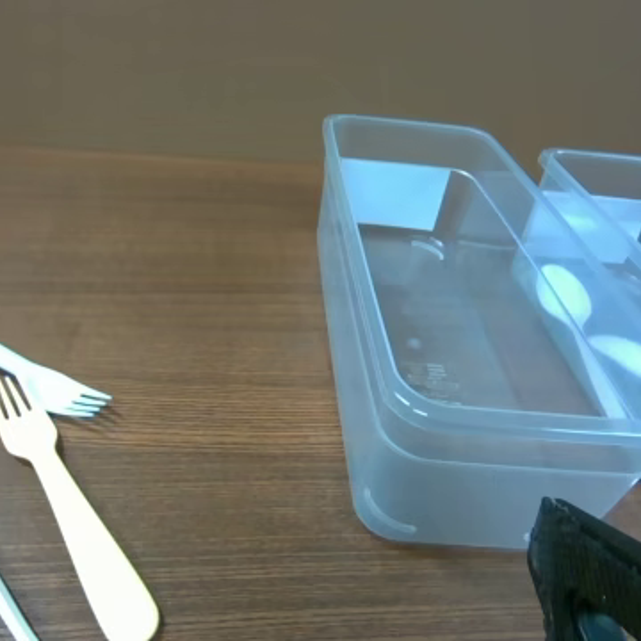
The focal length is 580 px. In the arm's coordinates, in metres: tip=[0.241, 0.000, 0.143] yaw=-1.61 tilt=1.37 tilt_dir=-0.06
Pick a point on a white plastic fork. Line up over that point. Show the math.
White plastic fork: at (68, 399)
Going straight down, the gripper lands: below the picture
Error right in the picture ≈ -0.090 m
Error up in the picture ≈ 0.171 m
Picture right, in the arm's axes = (cos(yaw), sin(yaw)) = (cos(-1.61), sin(-1.61)) = (-0.039, -0.999)
Picture up, in the arm's axes = (-sin(yaw), cos(yaw)) = (0.999, -0.039)
Move = error right × picture right + error up × picture up = -0.090 × (-0.039, -0.999) + 0.171 × (0.999, -0.039) = (0.174, 0.083) m
Target = tip + move = (0.241, 0.000) + (0.174, 0.083) = (0.415, 0.083) m
Distance to move = √(0.174² + 0.083²) = 0.193 m
Already lined up (within 0.02 m)? 0.193 ≥ 0.02, so no
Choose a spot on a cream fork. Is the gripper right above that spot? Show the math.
Cream fork: at (116, 590)
Going straight down, the gripper lands: below the picture
Error right in the picture ≈ -0.044 m
Error up in the picture ≈ 0.066 m
Picture right, in the arm's axes = (cos(yaw), sin(yaw)) = (cos(-1.61), sin(-1.61)) = (-0.039, -0.999)
Picture up, in the arm's axes = (-sin(yaw), cos(yaw)) = (0.999, -0.039)
Move = error right × picture right + error up × picture up = -0.044 × (-0.039, -0.999) + 0.066 × (0.999, -0.039) = (0.068, 0.041) m
Target = tip + move = (0.241, 0.000) + (0.068, 0.041) = (0.309, 0.041) m
Distance to move = √(0.068² + 0.041²) = 0.079 m
Lined up (within 0.02 m)? 0.079 ≥ 0.02, so no
